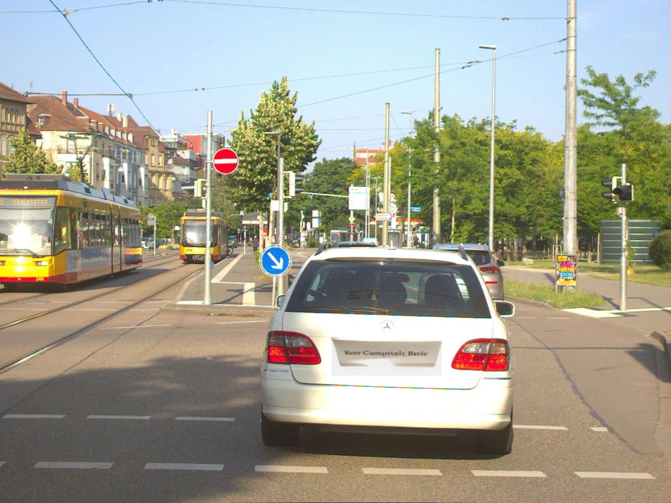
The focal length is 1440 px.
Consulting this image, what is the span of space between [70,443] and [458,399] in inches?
121

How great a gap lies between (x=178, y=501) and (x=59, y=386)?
6.47 meters

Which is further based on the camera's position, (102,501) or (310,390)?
(310,390)

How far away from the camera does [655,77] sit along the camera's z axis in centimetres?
5950

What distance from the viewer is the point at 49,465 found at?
9.47m

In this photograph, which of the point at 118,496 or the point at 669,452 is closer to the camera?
the point at 118,496

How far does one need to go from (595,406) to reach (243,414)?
3770mm

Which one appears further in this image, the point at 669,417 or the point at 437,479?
the point at 669,417

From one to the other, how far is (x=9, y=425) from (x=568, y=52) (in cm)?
3262

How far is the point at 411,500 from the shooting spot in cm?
851

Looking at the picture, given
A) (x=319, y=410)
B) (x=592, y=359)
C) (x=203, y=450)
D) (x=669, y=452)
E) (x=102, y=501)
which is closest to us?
(x=102, y=501)

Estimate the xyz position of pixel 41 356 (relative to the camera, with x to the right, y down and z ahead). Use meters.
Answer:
(-3.82, 1.35, 18.69)

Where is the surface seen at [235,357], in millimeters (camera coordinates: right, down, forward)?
(-1290, 1355, 18467)

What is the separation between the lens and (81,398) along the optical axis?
13.5m

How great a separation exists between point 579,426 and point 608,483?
308cm

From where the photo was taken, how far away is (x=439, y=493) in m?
8.77

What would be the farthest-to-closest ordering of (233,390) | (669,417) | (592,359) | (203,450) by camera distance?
(592,359) → (233,390) → (669,417) → (203,450)

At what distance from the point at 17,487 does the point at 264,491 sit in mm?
1472

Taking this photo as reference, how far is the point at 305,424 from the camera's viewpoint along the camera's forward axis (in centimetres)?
908

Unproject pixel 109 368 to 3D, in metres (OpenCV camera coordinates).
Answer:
(-2.59, 1.33, 16.48)

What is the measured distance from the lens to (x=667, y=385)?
53.6ft

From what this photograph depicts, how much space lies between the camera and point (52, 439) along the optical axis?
417 inches

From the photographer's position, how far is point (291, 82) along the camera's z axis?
4744cm
